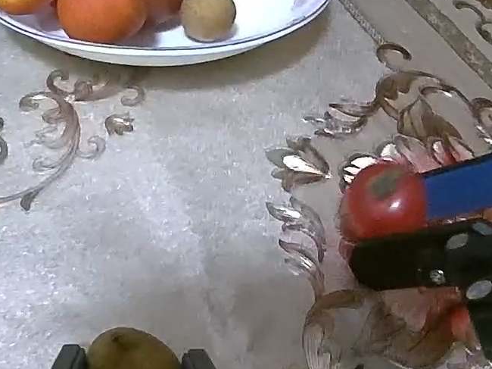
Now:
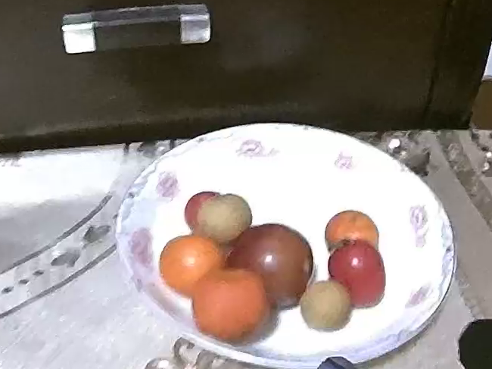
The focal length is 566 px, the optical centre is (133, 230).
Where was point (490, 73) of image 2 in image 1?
out of view
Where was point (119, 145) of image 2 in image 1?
out of view
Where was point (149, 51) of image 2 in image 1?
out of view
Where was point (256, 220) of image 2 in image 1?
out of view
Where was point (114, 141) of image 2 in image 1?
out of view
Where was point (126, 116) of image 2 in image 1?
out of view
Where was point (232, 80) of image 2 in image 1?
out of view
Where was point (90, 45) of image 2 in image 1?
out of view
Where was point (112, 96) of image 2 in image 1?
out of view
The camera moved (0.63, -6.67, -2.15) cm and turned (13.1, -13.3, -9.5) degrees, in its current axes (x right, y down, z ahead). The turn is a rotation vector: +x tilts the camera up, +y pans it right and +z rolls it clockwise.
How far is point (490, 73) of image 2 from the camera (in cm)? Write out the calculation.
In image 1: out of view, so can't triangulate
Estimated depth ≈ 78.6 cm
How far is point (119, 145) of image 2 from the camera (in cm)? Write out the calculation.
In image 1: out of view, so can't triangulate
Estimated depth ≈ 38.2 cm
